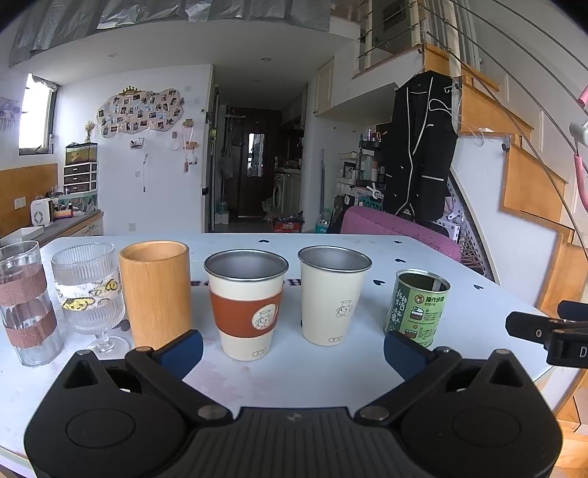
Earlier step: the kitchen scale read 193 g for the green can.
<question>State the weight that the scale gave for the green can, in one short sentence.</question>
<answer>The scale read 193 g for the green can.</answer>
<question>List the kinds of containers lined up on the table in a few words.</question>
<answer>Glasses, cups and a green can</answer>
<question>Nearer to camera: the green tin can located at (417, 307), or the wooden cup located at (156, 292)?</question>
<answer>wooden cup</answer>
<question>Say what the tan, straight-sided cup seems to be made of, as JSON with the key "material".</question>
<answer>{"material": "wood"}</answer>
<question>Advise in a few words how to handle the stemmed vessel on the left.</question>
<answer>Grip gently and keep it upright</answer>
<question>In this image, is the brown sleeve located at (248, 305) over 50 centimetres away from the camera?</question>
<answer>No.</answer>
